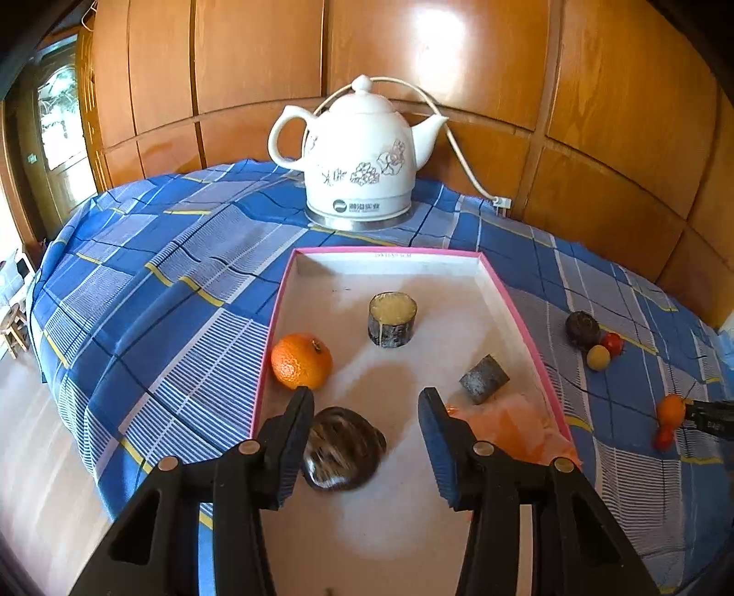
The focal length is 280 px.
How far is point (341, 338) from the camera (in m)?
0.22
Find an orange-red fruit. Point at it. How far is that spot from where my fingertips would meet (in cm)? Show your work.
Where the fingertips would meet: pixel (364, 393), depth ≈ 13.1 cm
Orange-red fruit: pixel (299, 359), depth ≈ 16.4 cm
Forward = object depth − fingertip depth = 16.4 − 13.1 = 3.3 cm
Right of the fingertips ≈ -3.9 cm
Down from the fingertips ≈ -1.1 cm
Straight-line distance = √(forward² + right² + down²) = √(3.3² + (-3.9)² + (-1.1)²) = 5.2 cm
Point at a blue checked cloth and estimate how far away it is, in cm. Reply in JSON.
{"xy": [154, 290], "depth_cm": 24.9}
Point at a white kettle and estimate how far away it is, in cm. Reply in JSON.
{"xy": [363, 156], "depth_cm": 27.9}
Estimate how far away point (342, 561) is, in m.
0.11
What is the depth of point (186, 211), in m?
0.40
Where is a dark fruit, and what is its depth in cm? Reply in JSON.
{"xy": [582, 328], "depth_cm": 22.2}
